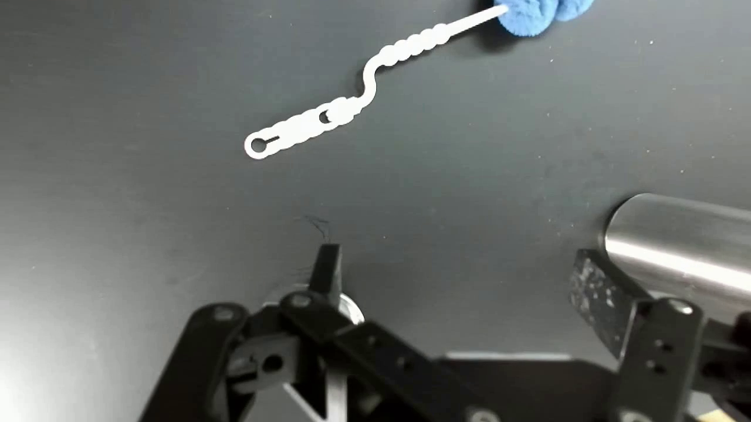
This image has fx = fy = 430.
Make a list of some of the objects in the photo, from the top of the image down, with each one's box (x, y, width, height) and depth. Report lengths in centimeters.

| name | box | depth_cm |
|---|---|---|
| white and blue brush | [245, 0, 348, 159] | 38.9 |
| silver metal cylinder | [604, 193, 147, 128] | 39.2 |

